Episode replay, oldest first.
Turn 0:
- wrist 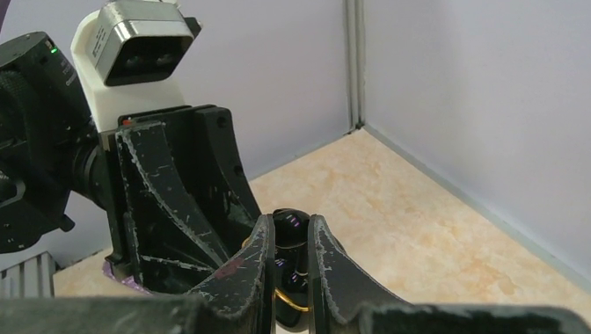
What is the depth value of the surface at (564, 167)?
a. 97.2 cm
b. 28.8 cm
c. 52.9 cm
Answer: c. 52.9 cm
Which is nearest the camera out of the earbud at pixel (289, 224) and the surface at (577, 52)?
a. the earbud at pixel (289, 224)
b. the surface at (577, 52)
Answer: a. the earbud at pixel (289, 224)
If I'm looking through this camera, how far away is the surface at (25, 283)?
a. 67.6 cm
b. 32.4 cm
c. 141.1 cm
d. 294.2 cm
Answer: a. 67.6 cm
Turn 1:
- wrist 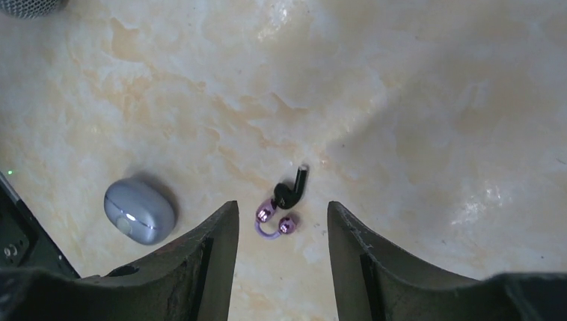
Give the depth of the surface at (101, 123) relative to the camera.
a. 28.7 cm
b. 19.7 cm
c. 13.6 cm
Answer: a. 28.7 cm
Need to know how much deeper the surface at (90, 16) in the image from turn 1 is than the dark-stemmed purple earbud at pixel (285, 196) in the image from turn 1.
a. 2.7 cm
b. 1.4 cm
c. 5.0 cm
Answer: c. 5.0 cm
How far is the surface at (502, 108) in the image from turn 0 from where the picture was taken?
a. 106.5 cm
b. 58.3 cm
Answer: b. 58.3 cm
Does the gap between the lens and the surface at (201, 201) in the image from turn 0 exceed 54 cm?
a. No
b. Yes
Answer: a. No
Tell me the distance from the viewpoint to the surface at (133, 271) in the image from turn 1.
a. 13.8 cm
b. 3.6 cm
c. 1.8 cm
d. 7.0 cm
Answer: d. 7.0 cm
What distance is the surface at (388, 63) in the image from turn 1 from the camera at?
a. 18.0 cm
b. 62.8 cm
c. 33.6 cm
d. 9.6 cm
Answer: a. 18.0 cm
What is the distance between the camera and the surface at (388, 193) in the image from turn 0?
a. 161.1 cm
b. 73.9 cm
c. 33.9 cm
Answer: b. 73.9 cm
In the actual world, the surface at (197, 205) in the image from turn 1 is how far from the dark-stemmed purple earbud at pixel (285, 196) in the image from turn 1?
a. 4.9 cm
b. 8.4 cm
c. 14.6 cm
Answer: b. 8.4 cm
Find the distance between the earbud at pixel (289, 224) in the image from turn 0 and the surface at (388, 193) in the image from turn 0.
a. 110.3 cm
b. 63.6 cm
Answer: b. 63.6 cm
